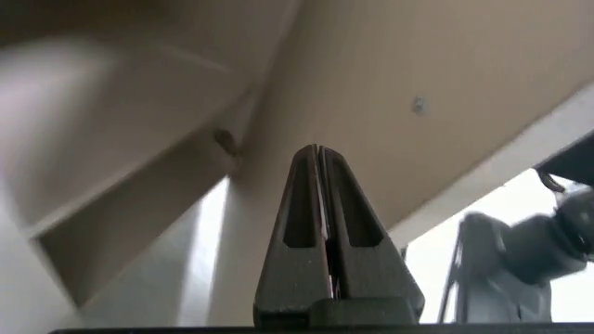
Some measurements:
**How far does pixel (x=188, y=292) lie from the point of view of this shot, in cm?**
About 64.5 cm

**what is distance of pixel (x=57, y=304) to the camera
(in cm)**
About 36.5 cm

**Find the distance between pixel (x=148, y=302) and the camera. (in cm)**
About 60.4 cm

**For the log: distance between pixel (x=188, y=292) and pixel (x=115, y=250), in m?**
About 0.196 m

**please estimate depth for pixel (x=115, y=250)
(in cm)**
About 51.9 cm

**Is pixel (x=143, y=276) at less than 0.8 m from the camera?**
Yep

